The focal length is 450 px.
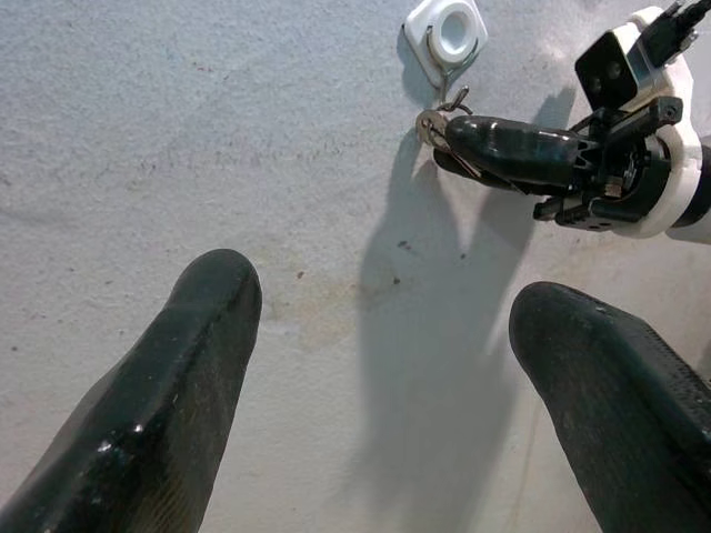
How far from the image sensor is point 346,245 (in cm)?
26.4

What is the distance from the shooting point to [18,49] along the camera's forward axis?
16.5 cm

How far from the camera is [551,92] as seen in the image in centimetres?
27.8

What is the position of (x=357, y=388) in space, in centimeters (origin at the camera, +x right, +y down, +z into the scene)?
(0.3, 8.6, 31.6)

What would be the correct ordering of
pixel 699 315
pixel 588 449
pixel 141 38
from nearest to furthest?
pixel 588 449
pixel 141 38
pixel 699 315

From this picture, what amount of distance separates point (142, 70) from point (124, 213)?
63 millimetres

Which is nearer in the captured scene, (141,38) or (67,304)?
(141,38)

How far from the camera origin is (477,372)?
1.208ft

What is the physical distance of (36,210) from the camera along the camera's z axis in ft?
0.618

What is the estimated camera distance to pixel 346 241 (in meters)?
0.263

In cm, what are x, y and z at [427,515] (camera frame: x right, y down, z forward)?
(7.1, 23.8, 42.4)

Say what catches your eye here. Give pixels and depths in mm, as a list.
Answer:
- hook [448,31]: 233 mm
- keys [431,127]: 245 mm

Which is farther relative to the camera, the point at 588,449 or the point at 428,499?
the point at 428,499

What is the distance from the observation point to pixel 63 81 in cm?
17.5

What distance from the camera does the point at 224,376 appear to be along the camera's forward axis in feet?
0.247

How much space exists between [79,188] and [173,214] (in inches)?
1.56

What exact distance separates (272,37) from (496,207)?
7.02 inches

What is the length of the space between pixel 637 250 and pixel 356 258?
0.286m
